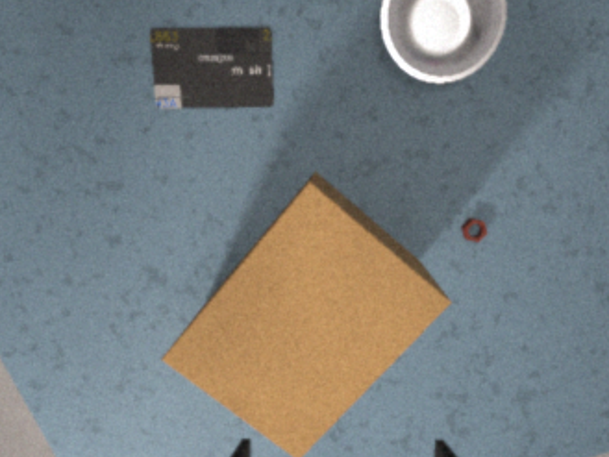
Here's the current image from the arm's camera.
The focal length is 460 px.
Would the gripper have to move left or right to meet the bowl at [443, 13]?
Right for the bowl at [443, 13].
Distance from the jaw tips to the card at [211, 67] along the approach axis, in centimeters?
Something like 20.8 centimeters.
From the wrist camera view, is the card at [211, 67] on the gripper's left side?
Yes
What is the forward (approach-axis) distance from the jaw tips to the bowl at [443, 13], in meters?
Roughly 0.202 meters.
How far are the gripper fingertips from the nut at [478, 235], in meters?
My estimate: 0.228 meters.
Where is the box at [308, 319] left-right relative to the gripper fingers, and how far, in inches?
About 0.6 inches left.
